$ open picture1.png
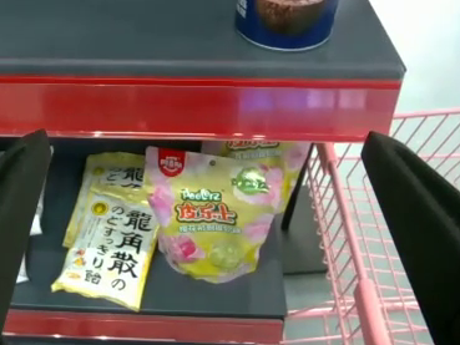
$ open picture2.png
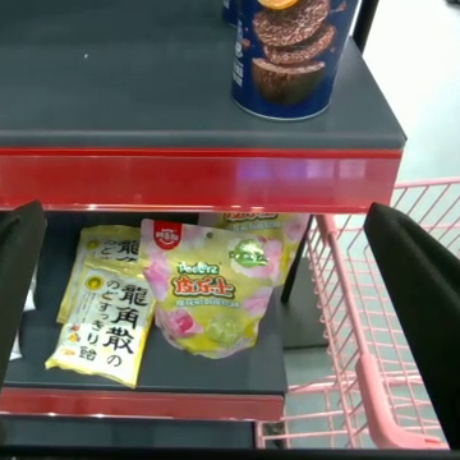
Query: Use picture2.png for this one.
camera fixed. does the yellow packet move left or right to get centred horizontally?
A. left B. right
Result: B.
